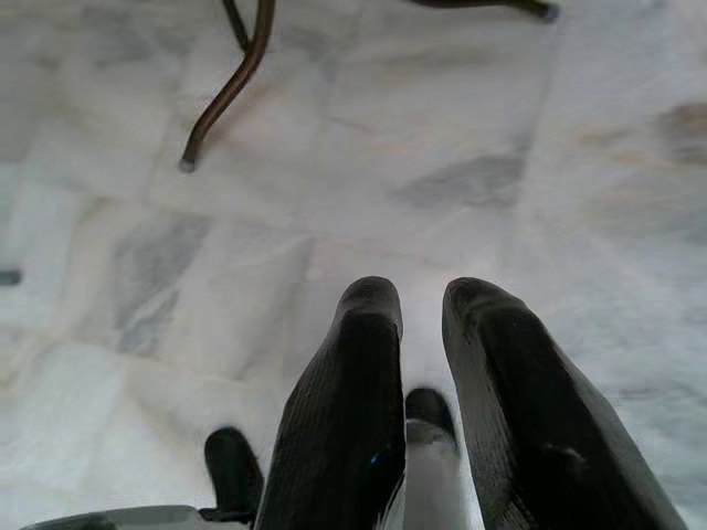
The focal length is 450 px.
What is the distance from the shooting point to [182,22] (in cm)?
85.8

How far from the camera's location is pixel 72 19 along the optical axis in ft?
2.967

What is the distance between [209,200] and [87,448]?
0.443 meters

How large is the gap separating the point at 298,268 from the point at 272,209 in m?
0.115

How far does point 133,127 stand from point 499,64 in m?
0.670

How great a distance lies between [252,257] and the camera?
2.350 ft

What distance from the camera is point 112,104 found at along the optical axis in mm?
857

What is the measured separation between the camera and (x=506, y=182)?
2.160 ft

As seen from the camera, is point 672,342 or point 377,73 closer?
point 672,342

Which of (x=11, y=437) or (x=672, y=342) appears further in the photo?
(x=11, y=437)

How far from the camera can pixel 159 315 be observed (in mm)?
730

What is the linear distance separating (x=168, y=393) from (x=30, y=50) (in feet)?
2.523

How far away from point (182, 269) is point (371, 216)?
0.327m

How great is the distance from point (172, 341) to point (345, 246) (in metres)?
0.315

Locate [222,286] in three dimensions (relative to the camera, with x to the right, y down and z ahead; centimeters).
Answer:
(-21.3, 4.2, 71.6)

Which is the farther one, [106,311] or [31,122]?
[31,122]

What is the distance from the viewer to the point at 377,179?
706mm

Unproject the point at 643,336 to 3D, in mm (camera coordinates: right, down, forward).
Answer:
(377, 99, 584)

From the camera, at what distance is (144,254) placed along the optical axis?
2.532 ft

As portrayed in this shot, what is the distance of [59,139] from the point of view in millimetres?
866

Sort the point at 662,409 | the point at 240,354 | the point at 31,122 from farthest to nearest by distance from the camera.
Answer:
the point at 31,122, the point at 240,354, the point at 662,409

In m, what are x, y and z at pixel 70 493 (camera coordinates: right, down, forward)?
(-0.448, 0.365, 0.699)

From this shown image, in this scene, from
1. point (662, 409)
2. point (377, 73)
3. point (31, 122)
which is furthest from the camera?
point (31, 122)
